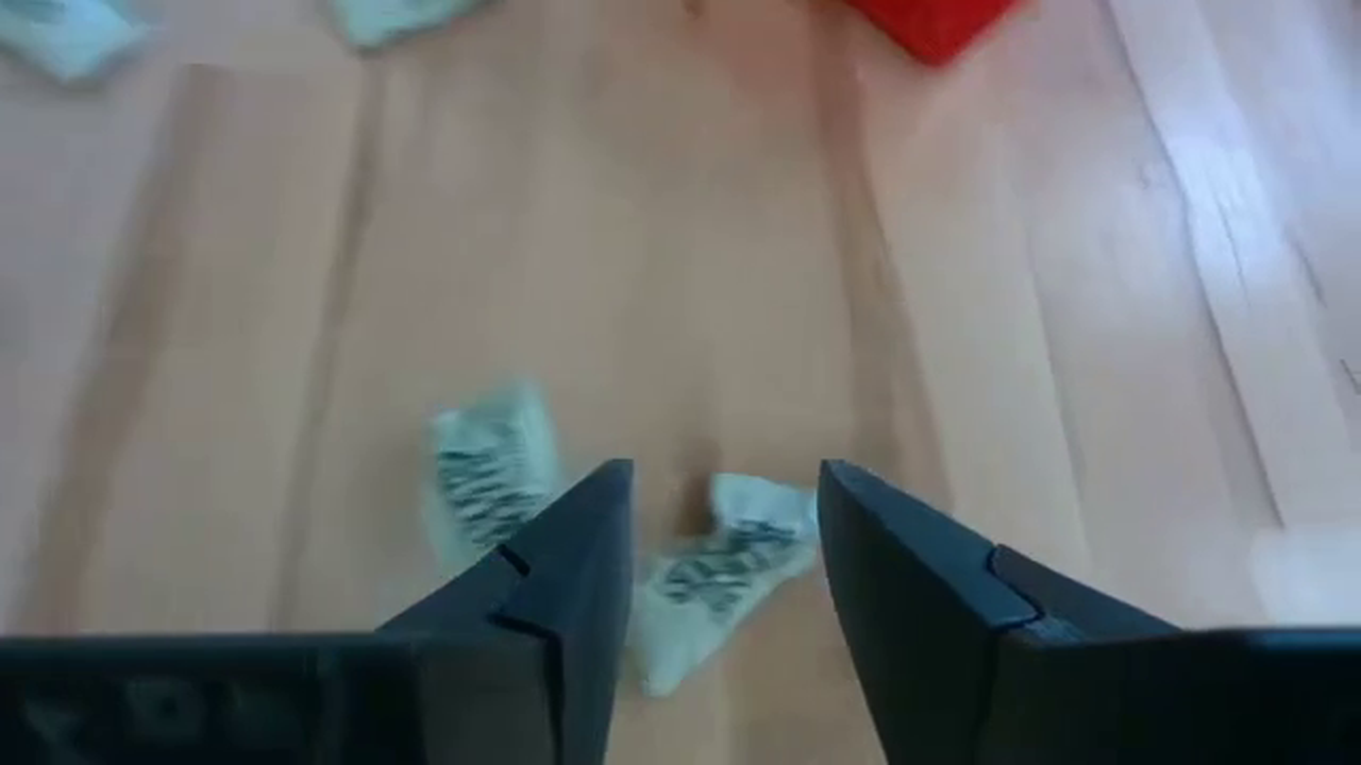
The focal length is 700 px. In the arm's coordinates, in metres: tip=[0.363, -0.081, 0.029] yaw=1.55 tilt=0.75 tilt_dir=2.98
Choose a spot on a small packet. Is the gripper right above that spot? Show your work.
Small packet: at (69, 35)
Going straight down, the gripper lands at: (703, 533)
Error right in the picture: about -0.145 m
Error up in the picture: about 0.105 m
Picture right, in the arm's axes = (cos(yaw), sin(yaw)) = (cos(1.55), sin(1.55)) = (0.021, 1.000)
Picture up, in the arm's axes = (-sin(yaw), cos(yaw)) = (-1.000, 0.021)
Move = error right * picture right + error up * picture up = -0.145 * (0.021, 1.000) + 0.105 * (-1.000, 0.021) = (-0.108, -0.143) m
New position = tip + move = (0.363, -0.081) + (-0.108, -0.143) = (0.255, -0.224) m
Length of the move = sqrt((-0.108)^2 + (-0.143)^2) = 0.179 m
Lined up (within 0.02 m)? 0.179 >= 0.02, so no
